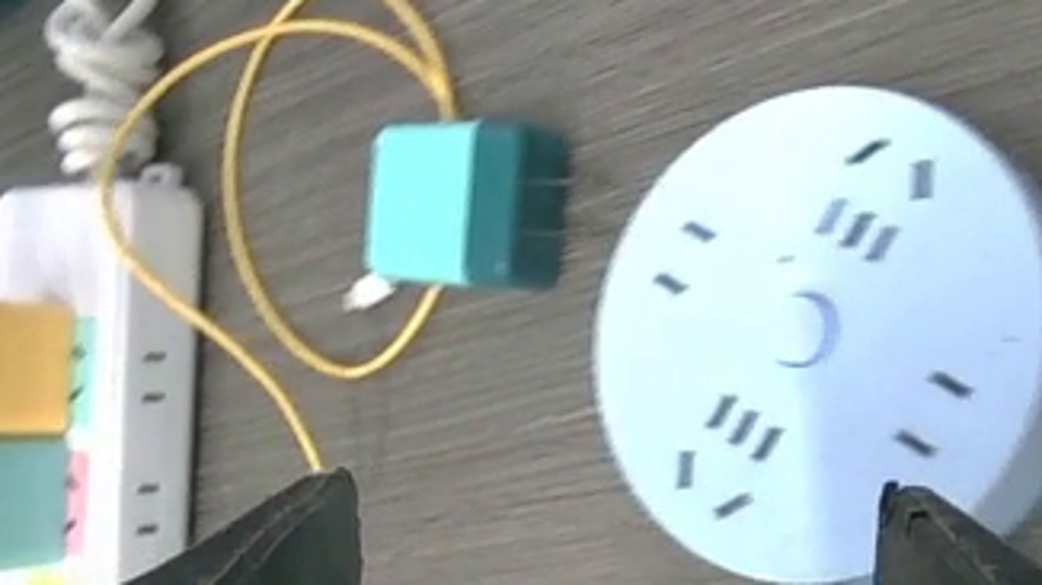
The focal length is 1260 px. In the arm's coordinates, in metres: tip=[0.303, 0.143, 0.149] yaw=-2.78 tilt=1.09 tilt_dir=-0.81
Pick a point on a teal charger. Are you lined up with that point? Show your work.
Teal charger: at (468, 193)
Where the gripper would land, going straight down: (1009, 500)
Offset right in the picture ≈ -0.120 m
Offset up in the picture ≈ 0.073 m
Picture right, in the arm's axes = (cos(yaw), sin(yaw)) = (cos(-2.78), sin(-2.78)) = (-0.935, -0.354)
Picture up, in the arm's axes = (-sin(yaw), cos(yaw)) = (0.354, -0.935)
Move = offset right × picture right + offset up × picture up = -0.120 × (-0.935, -0.354) + 0.073 × (0.354, -0.935) = (0.138, -0.026) m
New position = tip + move = (0.303, 0.143) + (0.138, -0.026) = (0.441, 0.117) m
Distance to move = √(0.138² + (-0.026)²) = 0.140 m
Lined up (within 0.02 m)? 0.140 ≥ 0.02, so no
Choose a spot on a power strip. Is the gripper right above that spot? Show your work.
Power strip: at (132, 350)
Where the gripper would land, going straight down: (1009, 500)
Offset right in the picture ≈ -0.263 m
Offset up in the picture ≈ 0.043 m
Picture right, in the arm's axes = (cos(yaw), sin(yaw)) = (cos(-2.78), sin(-2.78)) = (-0.935, -0.354)
Picture up, in the arm's axes = (-sin(yaw), cos(yaw)) = (0.354, -0.935)
Move = offset right × picture right + offset up × picture up = -0.263 × (-0.935, -0.354) + 0.043 × (0.354, -0.935) = (0.261, 0.053) m
New position = tip + move = (0.303, 0.143) + (0.261, 0.053) = (0.564, 0.196) m
Distance to move = √(0.261² + 0.053²) = 0.266 m
Lined up (within 0.02 m)? 0.266 ≥ 0.02, so no
